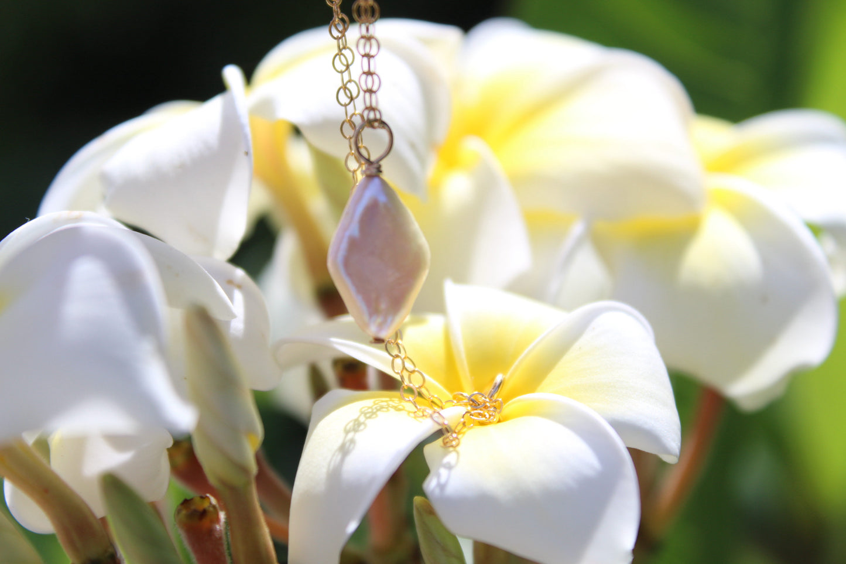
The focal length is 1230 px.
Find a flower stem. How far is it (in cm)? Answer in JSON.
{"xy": [684, 465], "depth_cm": 19.8}
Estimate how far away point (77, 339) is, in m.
0.13
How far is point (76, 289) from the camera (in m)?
0.13
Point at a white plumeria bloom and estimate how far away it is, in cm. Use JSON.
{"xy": [711, 286], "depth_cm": 17.9}
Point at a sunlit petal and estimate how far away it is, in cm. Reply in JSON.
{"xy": [579, 123], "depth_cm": 19.1}
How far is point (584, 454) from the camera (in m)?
0.14
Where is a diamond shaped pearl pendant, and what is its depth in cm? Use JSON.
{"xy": [377, 257], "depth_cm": 15.5}
